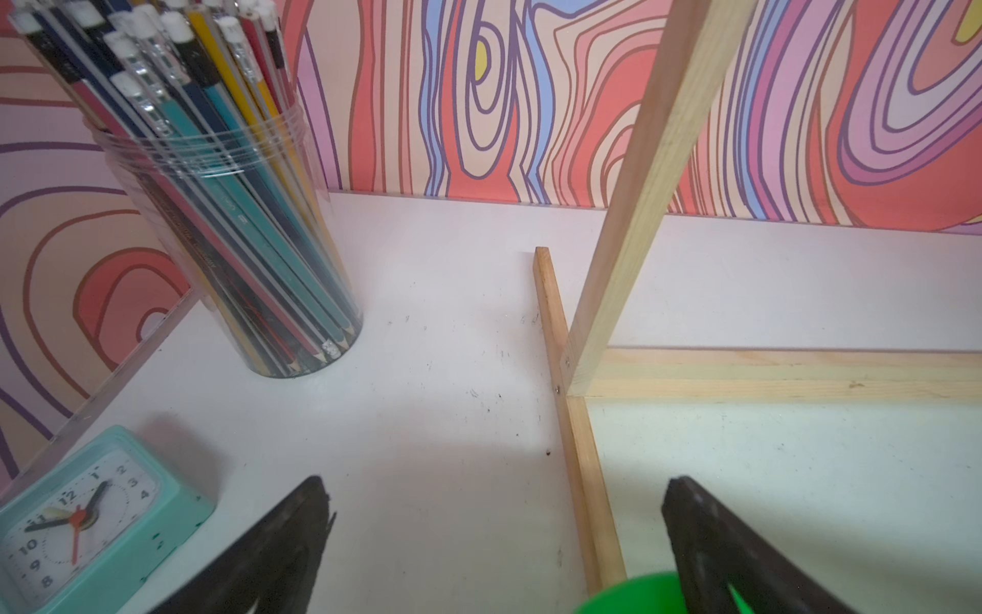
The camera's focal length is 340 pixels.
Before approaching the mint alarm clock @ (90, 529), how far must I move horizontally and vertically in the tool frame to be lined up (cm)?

17.4 cm to the left, then 6.0 cm down.

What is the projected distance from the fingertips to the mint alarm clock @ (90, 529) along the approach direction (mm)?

Around 28 mm.

